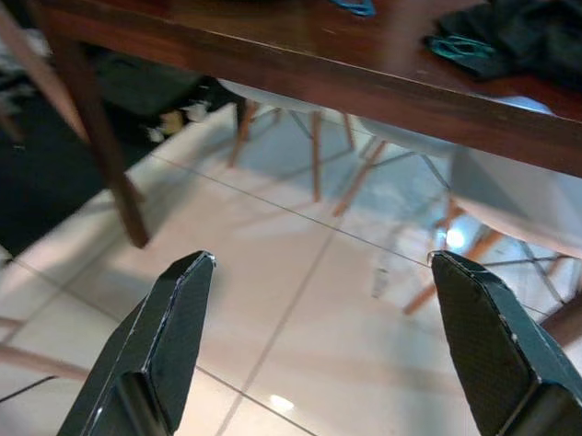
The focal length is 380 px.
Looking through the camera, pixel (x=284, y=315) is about 39.8 inches away.
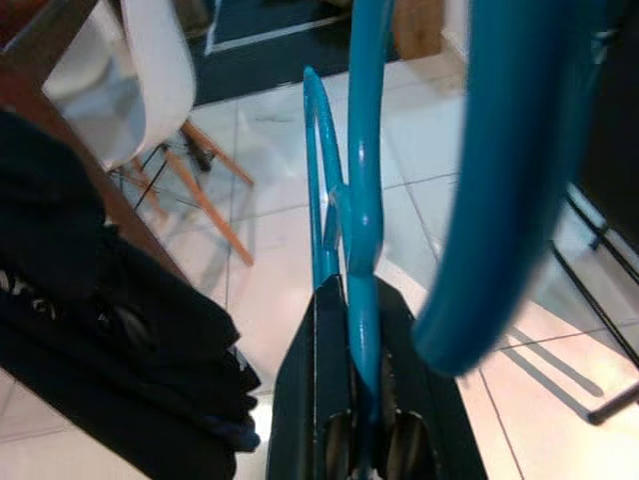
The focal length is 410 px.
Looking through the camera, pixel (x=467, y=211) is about 2.6 inches away.
